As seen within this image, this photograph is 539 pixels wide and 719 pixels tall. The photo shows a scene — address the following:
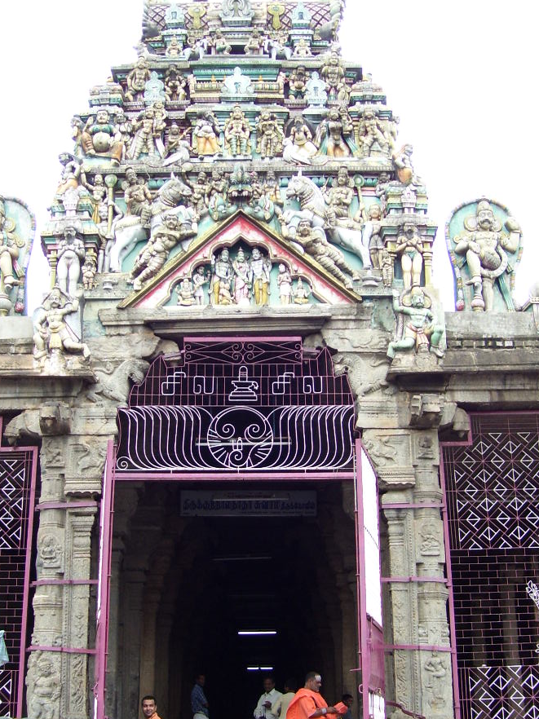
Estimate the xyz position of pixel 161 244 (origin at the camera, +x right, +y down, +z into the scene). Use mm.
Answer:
(-1153, -1226, 10608)

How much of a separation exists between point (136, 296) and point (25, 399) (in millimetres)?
1549

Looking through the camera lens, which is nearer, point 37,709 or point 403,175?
point 37,709

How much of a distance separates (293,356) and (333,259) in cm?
111

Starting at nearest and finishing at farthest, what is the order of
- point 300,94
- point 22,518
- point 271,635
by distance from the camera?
point 22,518
point 300,94
point 271,635

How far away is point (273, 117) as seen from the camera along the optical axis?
1220 centimetres

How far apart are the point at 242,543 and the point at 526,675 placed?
7.11 m

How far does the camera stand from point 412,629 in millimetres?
9388

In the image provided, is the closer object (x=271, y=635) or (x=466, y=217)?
(x=466, y=217)

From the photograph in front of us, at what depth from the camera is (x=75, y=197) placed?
35.6 feet

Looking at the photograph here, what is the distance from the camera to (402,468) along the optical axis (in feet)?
32.3

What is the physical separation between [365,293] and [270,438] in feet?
6.04

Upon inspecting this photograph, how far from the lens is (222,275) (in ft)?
34.4

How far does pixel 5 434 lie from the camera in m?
10.1

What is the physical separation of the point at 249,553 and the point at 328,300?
775 centimetres

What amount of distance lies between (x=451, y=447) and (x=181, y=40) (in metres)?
6.76

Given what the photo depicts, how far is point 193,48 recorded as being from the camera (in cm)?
1345

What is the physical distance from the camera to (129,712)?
39.3 ft

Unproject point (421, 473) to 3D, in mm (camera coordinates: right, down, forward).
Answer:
(1515, 1131, 9904)

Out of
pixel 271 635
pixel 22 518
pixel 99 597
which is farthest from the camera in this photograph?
pixel 271 635

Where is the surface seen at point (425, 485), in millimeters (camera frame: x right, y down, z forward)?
(1540, 1246, 9855)

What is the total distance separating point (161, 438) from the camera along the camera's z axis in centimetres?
1009

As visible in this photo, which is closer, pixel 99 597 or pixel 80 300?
pixel 99 597
